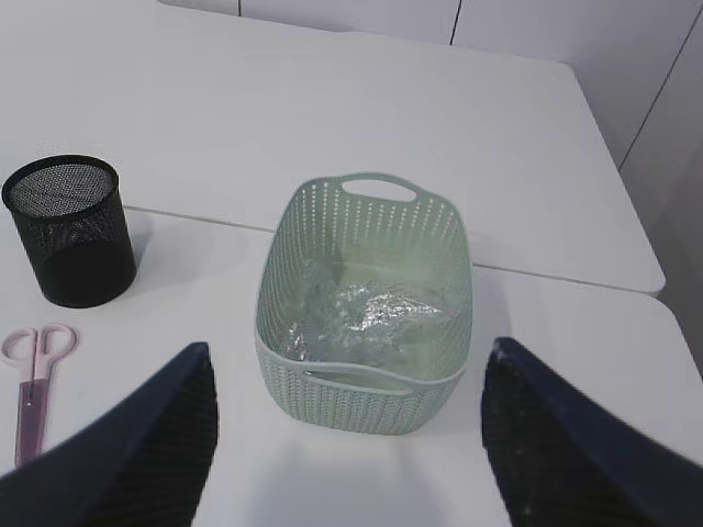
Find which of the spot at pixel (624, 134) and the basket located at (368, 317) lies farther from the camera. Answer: the spot at pixel (624, 134)
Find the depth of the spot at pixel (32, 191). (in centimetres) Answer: 44.9 centimetres
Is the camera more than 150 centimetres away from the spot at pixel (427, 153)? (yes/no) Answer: no
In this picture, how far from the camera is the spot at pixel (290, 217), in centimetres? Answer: 46.4 centimetres
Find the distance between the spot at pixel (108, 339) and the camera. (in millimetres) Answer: 446 millimetres
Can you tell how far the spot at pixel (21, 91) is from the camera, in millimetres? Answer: 725 millimetres
